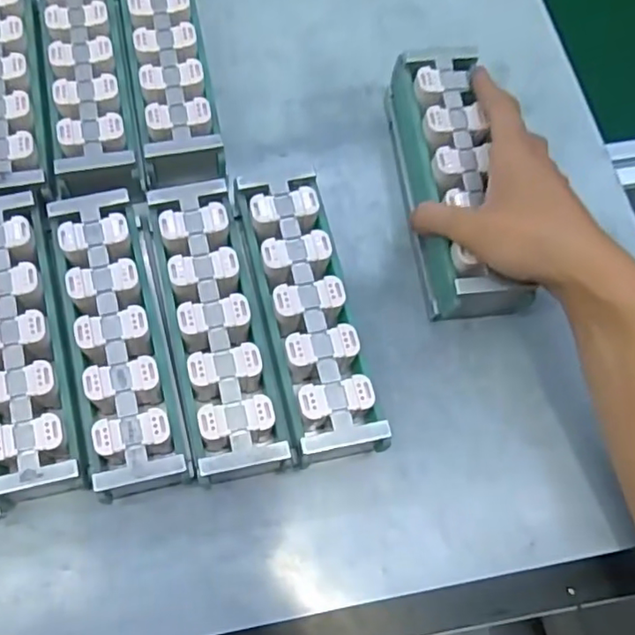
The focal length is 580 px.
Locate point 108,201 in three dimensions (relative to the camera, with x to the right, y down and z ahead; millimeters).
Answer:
(-138, -75, 374)

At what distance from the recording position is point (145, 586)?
0.32 m

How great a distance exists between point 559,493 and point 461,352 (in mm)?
110

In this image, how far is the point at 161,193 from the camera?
0.38 metres

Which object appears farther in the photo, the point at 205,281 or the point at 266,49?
the point at 266,49

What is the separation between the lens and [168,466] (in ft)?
1.02

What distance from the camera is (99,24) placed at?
42.7 centimetres

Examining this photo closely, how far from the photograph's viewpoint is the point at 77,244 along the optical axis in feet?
1.16

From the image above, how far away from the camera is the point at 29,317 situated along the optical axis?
33.0 centimetres

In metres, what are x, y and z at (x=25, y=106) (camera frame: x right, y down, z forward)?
(-0.200, -0.143, 0.390)

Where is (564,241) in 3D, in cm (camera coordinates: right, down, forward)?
(13.5, -4.0, 35.1)

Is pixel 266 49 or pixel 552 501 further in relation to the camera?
pixel 266 49

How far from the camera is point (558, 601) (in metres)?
0.38

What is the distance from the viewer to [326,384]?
34.1 cm

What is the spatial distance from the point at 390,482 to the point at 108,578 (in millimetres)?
187

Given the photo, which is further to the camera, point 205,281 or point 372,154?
point 372,154

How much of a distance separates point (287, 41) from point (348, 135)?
106 mm

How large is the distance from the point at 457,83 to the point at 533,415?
237 millimetres

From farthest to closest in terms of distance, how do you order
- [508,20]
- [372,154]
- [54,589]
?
[508,20] > [372,154] > [54,589]

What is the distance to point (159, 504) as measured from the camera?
33.8 cm

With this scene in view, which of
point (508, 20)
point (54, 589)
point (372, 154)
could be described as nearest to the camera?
point (54, 589)

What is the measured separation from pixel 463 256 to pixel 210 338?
170 mm

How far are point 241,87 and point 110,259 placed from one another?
0.642 feet
